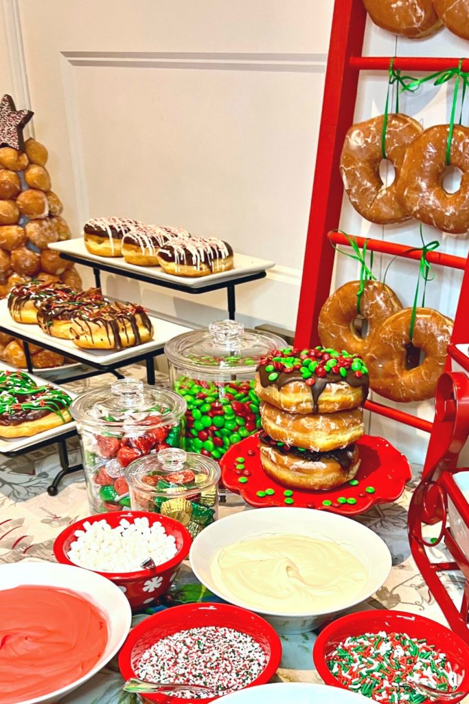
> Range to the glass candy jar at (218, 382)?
About 46.7 inches.
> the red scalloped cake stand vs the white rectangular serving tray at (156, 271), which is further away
The white rectangular serving tray.
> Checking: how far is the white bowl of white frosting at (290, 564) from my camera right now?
About 38.4 inches.
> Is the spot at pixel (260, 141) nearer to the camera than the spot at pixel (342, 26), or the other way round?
The spot at pixel (342, 26).
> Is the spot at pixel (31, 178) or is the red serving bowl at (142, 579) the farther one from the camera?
The spot at pixel (31, 178).
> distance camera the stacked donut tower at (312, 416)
About 41.9 inches.
